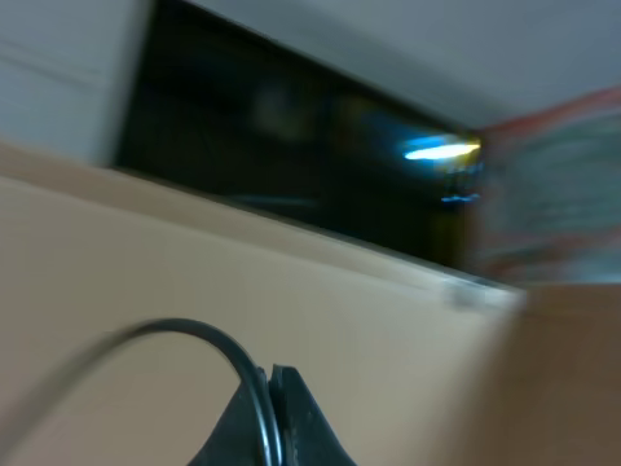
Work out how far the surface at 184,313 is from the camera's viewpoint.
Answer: 401 mm
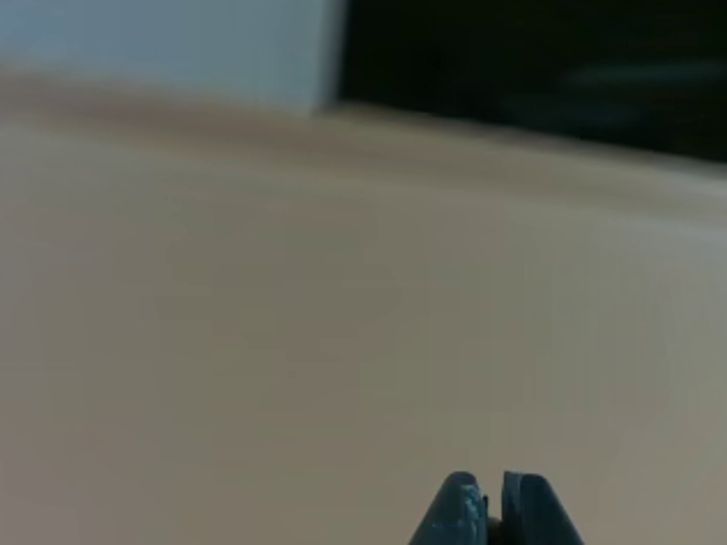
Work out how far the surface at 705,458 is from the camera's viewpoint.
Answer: 488 mm
